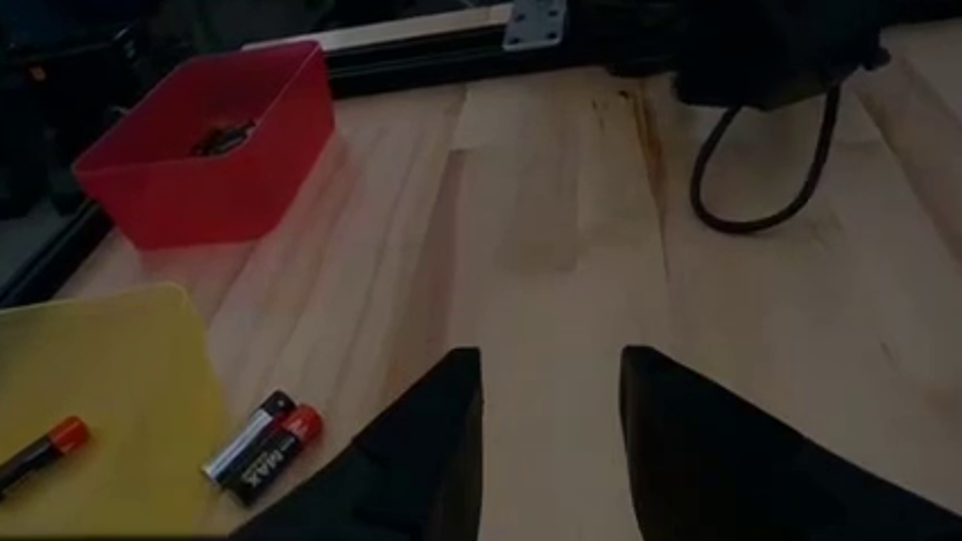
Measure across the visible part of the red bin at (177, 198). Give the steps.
Actual size: about 19.7 cm
Edge pixels: (127, 237), (322, 58)
Size in pixels = sqrt((322 - 127)^2 + (237 - 58)^2) = 265 px
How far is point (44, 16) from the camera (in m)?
2.851
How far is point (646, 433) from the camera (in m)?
0.091
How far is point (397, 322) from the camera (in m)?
0.391
